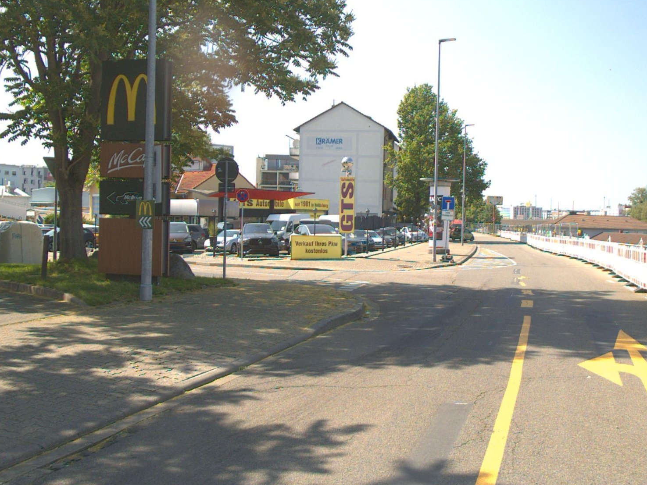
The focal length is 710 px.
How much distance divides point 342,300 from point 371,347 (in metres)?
4.78

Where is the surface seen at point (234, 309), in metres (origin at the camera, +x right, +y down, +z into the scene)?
(-1.53, 1.10, 12.35)

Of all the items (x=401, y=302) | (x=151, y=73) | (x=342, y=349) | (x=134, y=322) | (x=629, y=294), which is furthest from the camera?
(x=629, y=294)

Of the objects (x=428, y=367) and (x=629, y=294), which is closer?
(x=428, y=367)

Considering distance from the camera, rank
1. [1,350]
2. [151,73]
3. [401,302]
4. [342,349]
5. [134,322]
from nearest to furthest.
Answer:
[1,350]
[342,349]
[134,322]
[151,73]
[401,302]

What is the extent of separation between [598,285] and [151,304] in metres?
12.9

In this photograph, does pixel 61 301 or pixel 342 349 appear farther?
pixel 61 301

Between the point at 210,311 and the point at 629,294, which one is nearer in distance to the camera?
the point at 210,311

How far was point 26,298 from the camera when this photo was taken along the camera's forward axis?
12831 millimetres

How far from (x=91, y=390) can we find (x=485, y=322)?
7367 millimetres

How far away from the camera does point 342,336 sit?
10794 millimetres

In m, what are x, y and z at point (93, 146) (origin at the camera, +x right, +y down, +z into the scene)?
(-5.13, -2.05, 15.97)

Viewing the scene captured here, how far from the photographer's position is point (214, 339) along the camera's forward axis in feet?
31.3

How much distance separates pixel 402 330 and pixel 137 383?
17.5 feet

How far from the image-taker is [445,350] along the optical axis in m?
9.50

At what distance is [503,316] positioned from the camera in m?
12.9

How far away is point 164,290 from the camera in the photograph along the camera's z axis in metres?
14.2

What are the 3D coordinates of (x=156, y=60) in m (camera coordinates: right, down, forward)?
(-3.07, -3.19, 13.08)

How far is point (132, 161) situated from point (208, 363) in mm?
7237

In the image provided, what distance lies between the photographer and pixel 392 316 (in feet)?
43.9

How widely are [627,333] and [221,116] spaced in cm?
999

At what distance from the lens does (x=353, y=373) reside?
800 centimetres

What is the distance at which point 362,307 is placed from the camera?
45.8 ft
